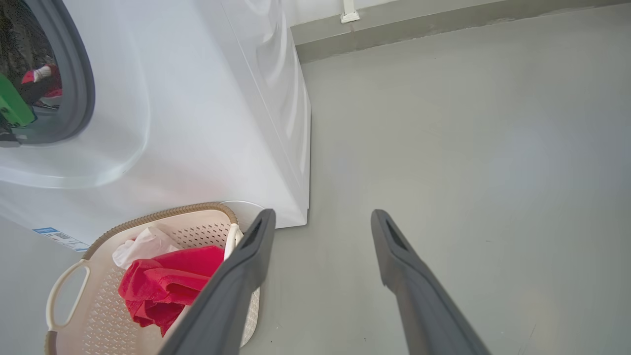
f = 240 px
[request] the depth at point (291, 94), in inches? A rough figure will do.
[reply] 19 inches, roughly.
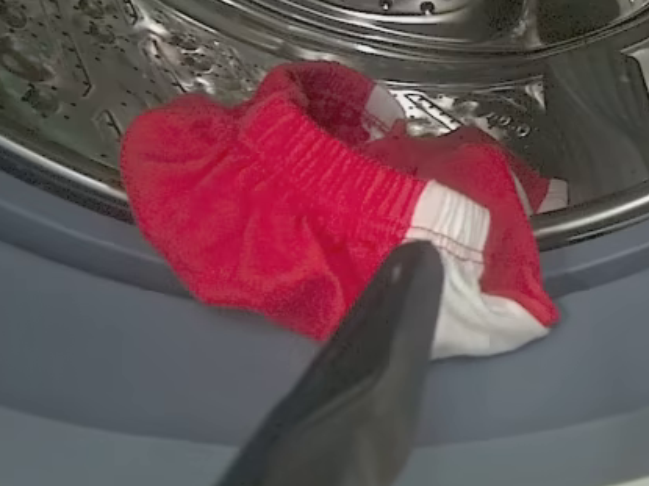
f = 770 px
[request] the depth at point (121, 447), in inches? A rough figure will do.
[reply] 8 inches, roughly.
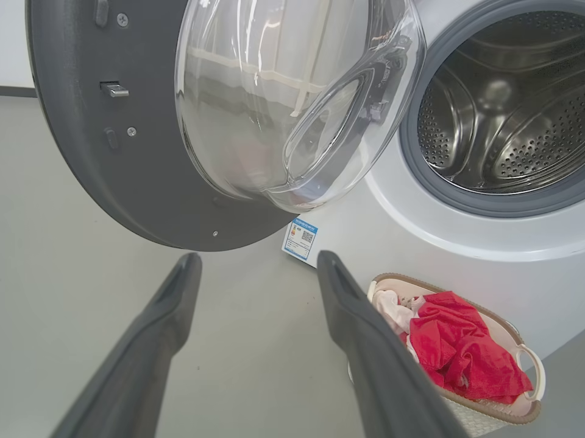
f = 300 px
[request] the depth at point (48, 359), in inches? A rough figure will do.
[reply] 18 inches, roughly.
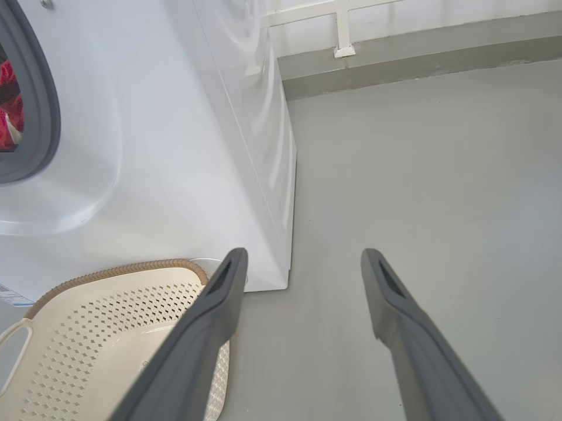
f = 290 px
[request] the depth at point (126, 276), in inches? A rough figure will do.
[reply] 17 inches, roughly.
